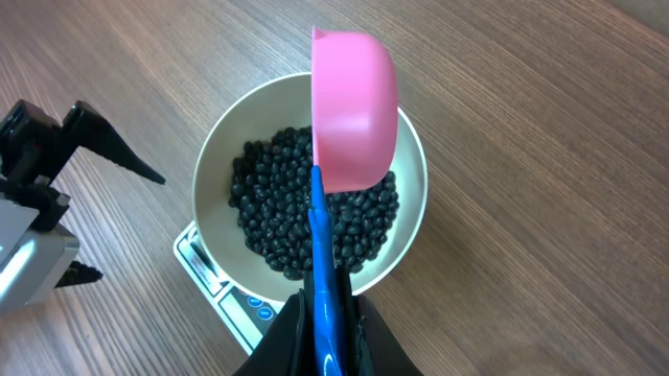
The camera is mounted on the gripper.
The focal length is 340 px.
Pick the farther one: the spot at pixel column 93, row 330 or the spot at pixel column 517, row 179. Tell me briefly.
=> The spot at pixel column 93, row 330, I'd say.
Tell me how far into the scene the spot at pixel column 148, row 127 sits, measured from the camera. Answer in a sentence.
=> I'd say 39.8cm.
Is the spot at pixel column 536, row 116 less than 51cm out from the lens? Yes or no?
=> Yes.
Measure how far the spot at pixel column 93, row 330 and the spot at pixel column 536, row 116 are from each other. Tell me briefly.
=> Roughly 49.3cm in a straight line.
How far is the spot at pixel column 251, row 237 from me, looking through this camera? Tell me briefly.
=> Roughly 27.7cm.
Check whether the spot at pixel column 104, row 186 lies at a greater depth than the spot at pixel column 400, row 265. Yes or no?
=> Yes.
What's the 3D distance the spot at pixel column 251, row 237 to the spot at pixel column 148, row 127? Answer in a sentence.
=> That's roughly 22.2cm.
